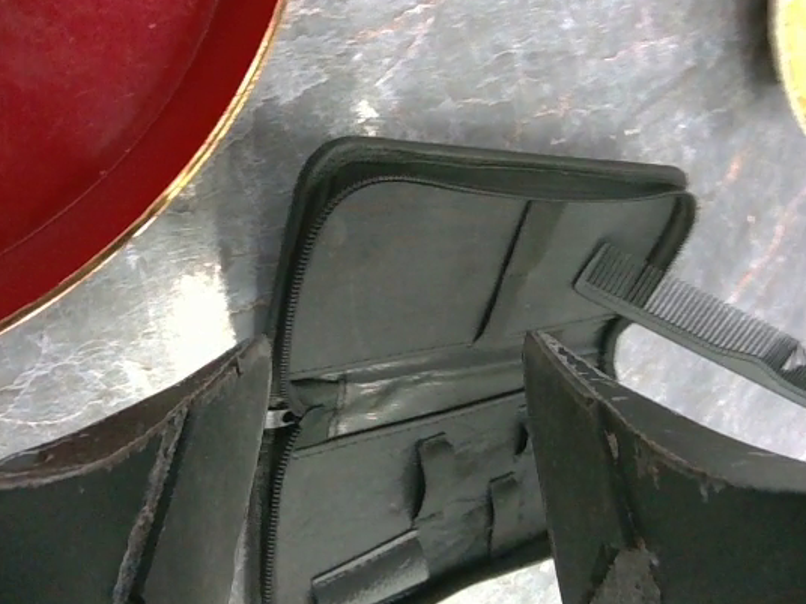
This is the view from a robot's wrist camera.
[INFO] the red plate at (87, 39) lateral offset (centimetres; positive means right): -8
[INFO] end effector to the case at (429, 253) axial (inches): 3
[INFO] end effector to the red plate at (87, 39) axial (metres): 0.07
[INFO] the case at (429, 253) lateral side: right
